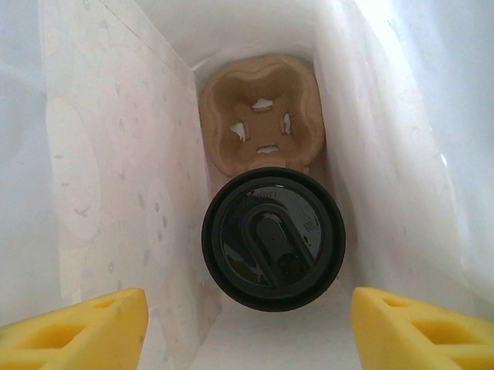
[request] How far forward of the tool tip is the pulp carrier at 262,128, along the tool axis? Measure in inches.
[reply] 8.5 inches.
[request] Would the hand remain short of the takeout coffee at 273,239 following a 4 inches forward move along its axis?
[reply] No.
[request] Is the arm lined up on the pulp carrier at 262,128, give or take 1 inch?
[reply] Yes.
